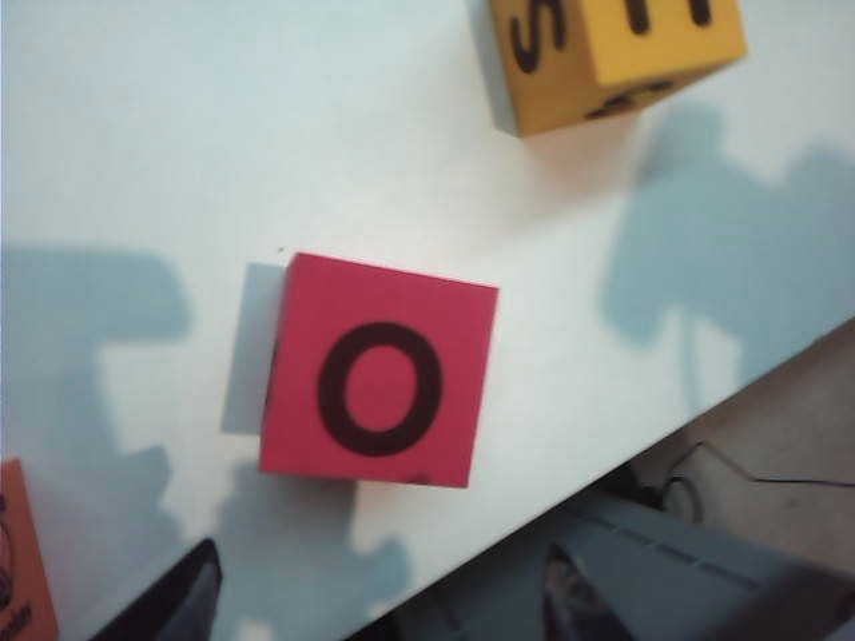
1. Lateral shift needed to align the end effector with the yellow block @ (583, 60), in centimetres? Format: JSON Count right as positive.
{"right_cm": 4.7}
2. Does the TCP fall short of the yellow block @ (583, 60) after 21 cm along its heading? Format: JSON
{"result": false}
